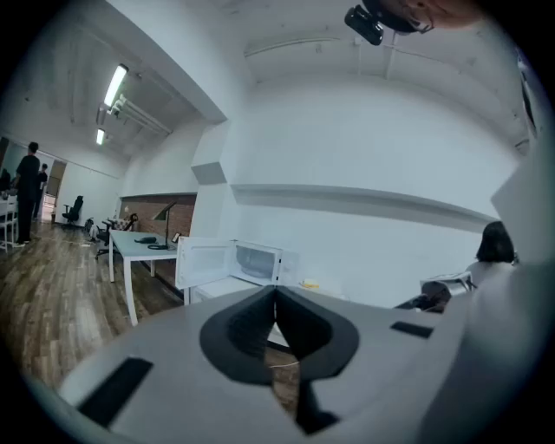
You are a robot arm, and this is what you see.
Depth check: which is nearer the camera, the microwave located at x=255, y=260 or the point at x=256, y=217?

The microwave located at x=255, y=260.

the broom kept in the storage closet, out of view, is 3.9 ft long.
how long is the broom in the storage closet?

3.9 ft

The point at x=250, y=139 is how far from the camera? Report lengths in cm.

It's roughly 113.7 centimeters from the lens.

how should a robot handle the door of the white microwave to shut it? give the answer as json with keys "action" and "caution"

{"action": "push the door gently along its hinge arc until it latches", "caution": "make sure nothing is in the way and don't push so hard that the microwave slides"}

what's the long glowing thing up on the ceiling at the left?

a ceiling light

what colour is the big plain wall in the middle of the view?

white

